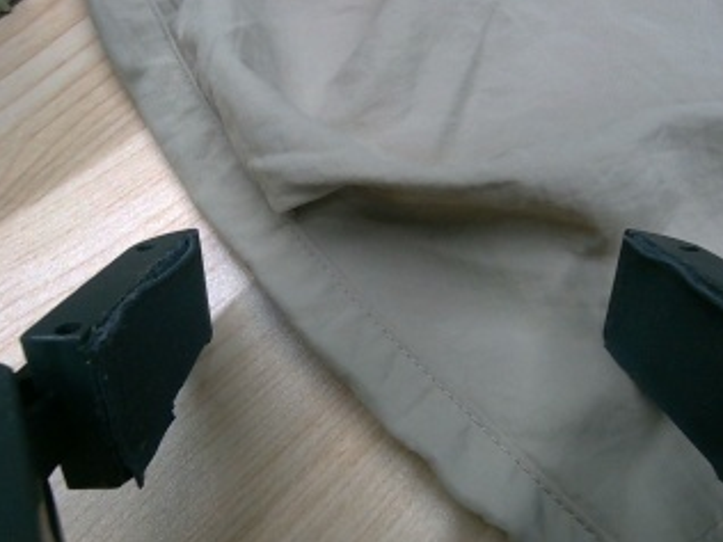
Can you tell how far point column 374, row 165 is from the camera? 10.4 centimeters.
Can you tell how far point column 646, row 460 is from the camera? 8.3 centimeters.
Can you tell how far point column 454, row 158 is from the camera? 10.9 centimeters.
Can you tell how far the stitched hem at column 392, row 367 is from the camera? 9.1 centimeters.
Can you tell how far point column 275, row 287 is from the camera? 9.8 centimeters.
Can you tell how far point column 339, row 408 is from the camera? 9.6 centimeters.
